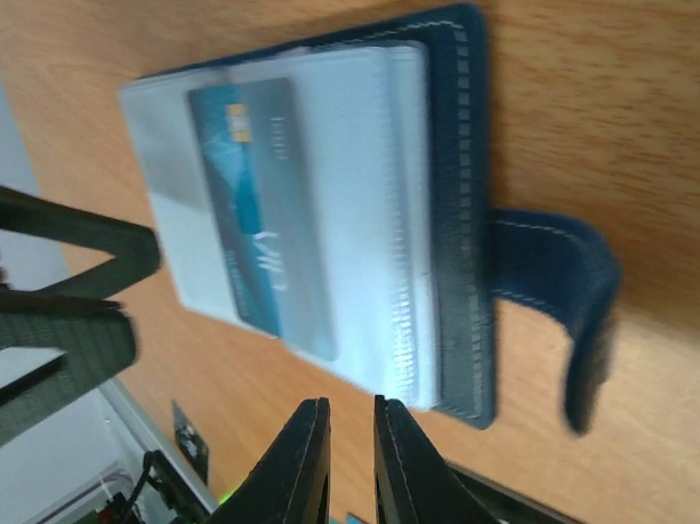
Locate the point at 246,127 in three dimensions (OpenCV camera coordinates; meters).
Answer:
(-0.030, -0.039, 0.130)

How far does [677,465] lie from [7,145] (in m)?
0.546

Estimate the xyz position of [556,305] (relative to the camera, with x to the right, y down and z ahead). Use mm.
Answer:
(42, 9, 91)

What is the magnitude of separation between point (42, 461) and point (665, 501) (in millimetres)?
779

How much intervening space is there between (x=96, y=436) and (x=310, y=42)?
0.768 m

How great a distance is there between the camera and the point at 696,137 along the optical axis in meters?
0.069

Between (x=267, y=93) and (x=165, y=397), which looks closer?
(x=267, y=93)

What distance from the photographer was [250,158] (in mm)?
133

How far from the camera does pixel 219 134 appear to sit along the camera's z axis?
14.0cm

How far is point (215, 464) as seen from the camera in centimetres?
34.8

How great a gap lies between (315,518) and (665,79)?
0.089 m

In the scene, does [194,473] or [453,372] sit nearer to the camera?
[453,372]

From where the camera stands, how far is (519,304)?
0.099 meters

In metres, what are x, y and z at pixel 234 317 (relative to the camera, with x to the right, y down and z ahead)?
(-0.046, 0.022, 0.180)

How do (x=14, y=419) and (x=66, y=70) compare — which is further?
(x=66, y=70)

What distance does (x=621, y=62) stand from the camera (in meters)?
0.072

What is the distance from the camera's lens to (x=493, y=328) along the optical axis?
10.8cm

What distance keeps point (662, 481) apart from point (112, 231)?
16.7cm

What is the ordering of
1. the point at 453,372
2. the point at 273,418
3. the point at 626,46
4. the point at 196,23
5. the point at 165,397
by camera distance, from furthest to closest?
the point at 165,397 > the point at 273,418 > the point at 196,23 > the point at 453,372 > the point at 626,46

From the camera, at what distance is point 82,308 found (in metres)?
0.103

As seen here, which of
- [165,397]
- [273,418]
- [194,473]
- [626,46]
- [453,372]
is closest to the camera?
[626,46]

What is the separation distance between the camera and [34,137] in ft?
1.162

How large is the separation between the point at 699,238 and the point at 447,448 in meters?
0.096
